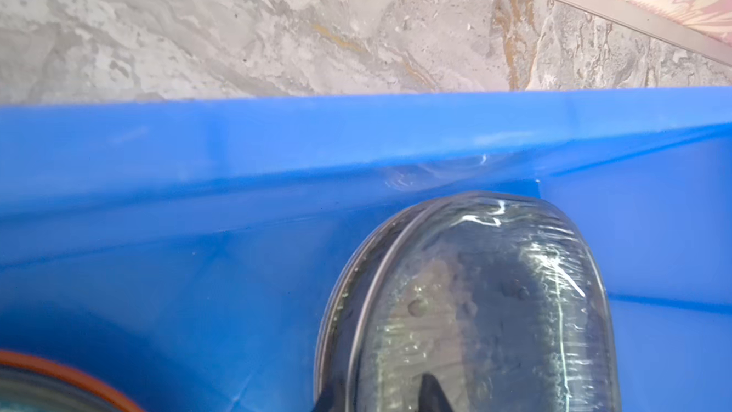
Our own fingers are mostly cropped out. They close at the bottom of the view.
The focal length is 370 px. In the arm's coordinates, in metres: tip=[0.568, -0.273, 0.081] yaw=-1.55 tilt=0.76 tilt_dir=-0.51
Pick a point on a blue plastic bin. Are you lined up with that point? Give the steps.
Blue plastic bin: at (118, 284)
Spot straight below the gripper: (317, 348)
Gap right in the picture ≈ -0.066 m
Gap up in the picture ≈ 0.025 m
Picture right, in the arm's axes = (cos(yaw), sin(yaw)) = (cos(-1.55), sin(-1.55)) = (0.021, -1.000)
Picture up, in the arm's axes = (-sin(yaw), cos(yaw)) = (1.000, 0.021)
Move = gap right · picture right + gap up · picture up = -0.066 · (0.021, -1.000) + 0.025 · (1.000, 0.021) = (0.024, 0.067) m
Target = tip + move = (0.568, -0.273) + (0.024, 0.067) = (0.592, -0.206) m
Length of the move = √(0.024² + 0.067²) = 0.071 m
Lined up (within 0.02 m)? 0.071 ≥ 0.02, so no
